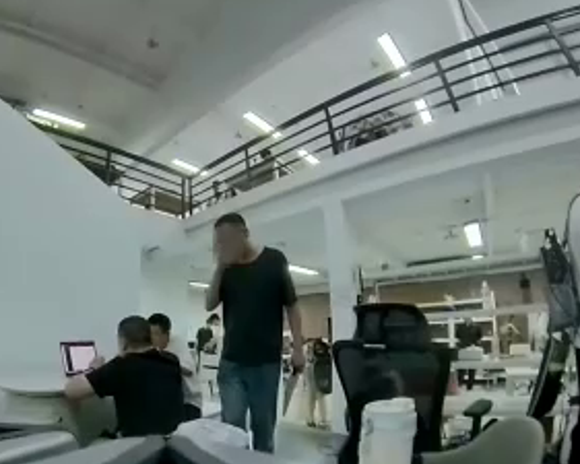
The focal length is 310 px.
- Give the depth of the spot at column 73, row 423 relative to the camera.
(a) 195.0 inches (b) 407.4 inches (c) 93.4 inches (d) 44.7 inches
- d
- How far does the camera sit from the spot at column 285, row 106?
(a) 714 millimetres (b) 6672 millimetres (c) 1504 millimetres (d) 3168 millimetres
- b
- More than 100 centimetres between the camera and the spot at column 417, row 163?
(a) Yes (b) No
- a
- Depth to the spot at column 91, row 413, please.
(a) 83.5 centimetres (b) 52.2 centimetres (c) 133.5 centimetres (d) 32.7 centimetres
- c
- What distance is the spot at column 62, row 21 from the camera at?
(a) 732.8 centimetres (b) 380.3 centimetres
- b
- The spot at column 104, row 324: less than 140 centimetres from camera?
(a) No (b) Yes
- a
